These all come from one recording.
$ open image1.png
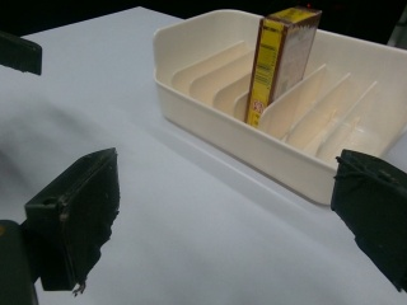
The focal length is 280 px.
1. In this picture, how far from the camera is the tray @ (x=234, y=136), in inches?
9.8 in
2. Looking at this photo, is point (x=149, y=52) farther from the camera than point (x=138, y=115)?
yes
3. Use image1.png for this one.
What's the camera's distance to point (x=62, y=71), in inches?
16.1 in
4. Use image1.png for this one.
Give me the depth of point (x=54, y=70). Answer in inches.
16.2 in
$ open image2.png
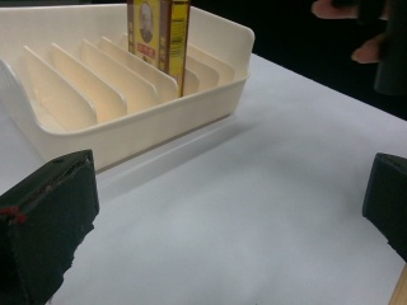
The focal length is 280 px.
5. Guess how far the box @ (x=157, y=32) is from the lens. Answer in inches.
9.2 in
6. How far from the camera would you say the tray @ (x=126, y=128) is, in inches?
8.4 in
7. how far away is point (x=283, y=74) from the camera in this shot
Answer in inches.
18.3 in
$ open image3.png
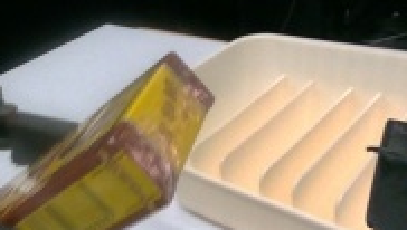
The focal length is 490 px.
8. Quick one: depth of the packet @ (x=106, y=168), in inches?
4.9 in
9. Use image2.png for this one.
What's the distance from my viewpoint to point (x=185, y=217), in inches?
8.1 in
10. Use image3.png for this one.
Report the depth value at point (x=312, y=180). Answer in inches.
12.0 in
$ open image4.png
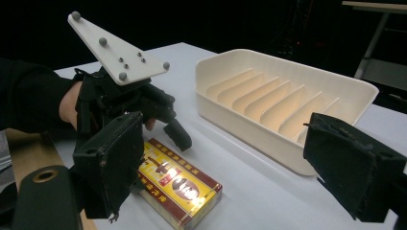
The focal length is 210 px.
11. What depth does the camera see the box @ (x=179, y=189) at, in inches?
8.6 in
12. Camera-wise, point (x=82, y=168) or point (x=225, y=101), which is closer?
point (x=82, y=168)
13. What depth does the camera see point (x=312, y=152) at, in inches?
3.5 in
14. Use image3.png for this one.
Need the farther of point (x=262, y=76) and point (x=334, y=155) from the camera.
point (x=262, y=76)
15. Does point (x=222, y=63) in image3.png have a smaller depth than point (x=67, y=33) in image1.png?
yes
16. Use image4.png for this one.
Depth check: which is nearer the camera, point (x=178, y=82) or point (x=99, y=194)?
point (x=99, y=194)
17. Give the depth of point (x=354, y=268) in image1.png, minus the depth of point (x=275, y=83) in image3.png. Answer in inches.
-8.1 in
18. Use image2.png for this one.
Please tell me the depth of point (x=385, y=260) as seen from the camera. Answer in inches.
8.0 in
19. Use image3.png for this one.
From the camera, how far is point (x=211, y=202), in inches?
13.2 in
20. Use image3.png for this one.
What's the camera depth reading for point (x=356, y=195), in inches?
11.4 in
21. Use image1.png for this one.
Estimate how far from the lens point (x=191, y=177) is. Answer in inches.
10.1 in
